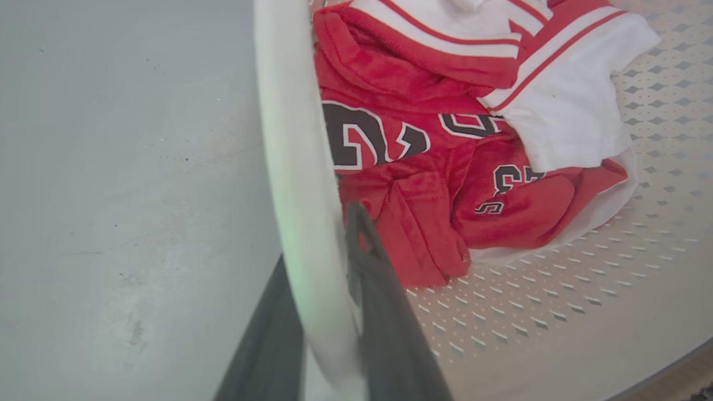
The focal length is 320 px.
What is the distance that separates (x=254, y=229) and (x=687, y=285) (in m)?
0.280

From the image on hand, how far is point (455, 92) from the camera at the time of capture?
21.8 centimetres

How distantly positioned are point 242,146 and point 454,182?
160 mm

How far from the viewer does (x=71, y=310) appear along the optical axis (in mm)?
204

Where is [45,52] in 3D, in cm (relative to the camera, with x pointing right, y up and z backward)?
(-20.3, 9.7, -18.6)

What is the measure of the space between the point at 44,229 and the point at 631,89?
0.458 metres

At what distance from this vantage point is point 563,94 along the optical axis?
22.9cm

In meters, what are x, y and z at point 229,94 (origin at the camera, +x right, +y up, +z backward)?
(-0.090, 0.075, -0.217)

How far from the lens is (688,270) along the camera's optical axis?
0.661 ft

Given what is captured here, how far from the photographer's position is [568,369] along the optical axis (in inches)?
6.03

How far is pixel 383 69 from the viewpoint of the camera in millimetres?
200

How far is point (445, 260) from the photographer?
0.226 metres

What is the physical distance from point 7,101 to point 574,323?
1.244ft

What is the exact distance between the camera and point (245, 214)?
0.733 feet

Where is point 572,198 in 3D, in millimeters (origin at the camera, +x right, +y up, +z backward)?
(164, 1, -244)

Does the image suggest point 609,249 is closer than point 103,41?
No

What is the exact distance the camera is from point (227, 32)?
0.686 ft

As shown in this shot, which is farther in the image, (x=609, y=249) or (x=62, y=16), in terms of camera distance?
(x=609, y=249)

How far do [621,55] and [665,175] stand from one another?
0.101 meters

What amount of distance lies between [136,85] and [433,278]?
9.60 inches
